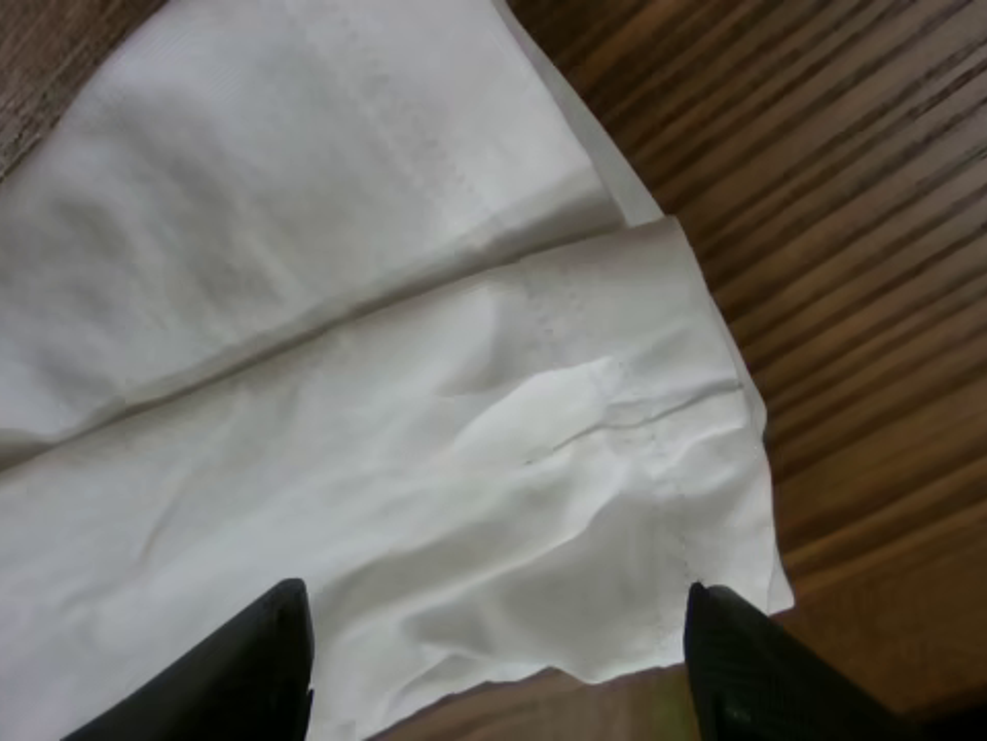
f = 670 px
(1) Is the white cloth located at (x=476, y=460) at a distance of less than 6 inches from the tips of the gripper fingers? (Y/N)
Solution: Y
